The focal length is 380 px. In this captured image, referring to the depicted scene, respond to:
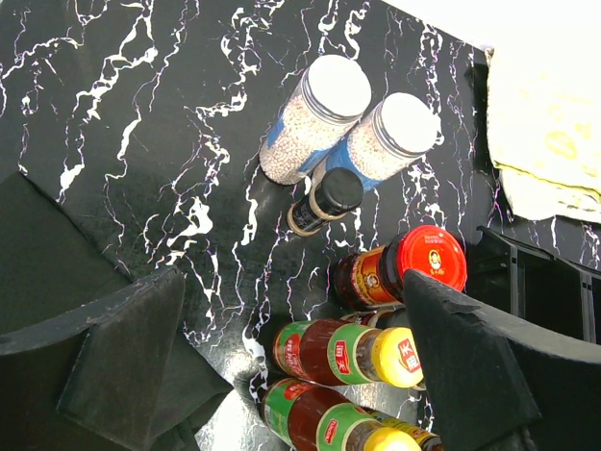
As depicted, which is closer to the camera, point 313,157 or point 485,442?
point 485,442

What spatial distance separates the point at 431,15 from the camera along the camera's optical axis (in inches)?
23.03

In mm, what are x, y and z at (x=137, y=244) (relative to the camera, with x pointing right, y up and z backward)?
(-155, -18, -355)

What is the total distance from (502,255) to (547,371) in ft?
1.335

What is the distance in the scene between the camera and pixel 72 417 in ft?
0.240

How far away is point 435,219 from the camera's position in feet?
1.619

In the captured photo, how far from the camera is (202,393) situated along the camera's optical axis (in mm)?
309

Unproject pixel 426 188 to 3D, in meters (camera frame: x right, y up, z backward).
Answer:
(0.169, 0.049, -0.502)

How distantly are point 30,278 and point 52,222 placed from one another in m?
0.049

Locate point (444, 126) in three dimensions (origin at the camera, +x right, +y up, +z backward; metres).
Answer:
(0.211, 0.145, -0.546)

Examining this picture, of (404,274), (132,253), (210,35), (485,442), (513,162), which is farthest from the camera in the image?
(513,162)

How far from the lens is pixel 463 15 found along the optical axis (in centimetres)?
57.7

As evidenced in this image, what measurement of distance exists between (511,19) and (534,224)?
0.314 metres

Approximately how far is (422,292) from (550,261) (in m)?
0.457

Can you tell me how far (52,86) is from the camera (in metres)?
0.365

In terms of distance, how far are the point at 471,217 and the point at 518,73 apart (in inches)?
10.72

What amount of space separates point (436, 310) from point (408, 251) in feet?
0.627

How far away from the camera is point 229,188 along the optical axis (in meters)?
0.403

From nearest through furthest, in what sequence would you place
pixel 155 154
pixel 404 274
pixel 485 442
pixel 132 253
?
pixel 485 442, pixel 404 274, pixel 132 253, pixel 155 154

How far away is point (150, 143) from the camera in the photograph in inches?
15.14

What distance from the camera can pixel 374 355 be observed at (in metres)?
0.218

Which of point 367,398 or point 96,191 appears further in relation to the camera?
point 367,398

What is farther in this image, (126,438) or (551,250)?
(551,250)
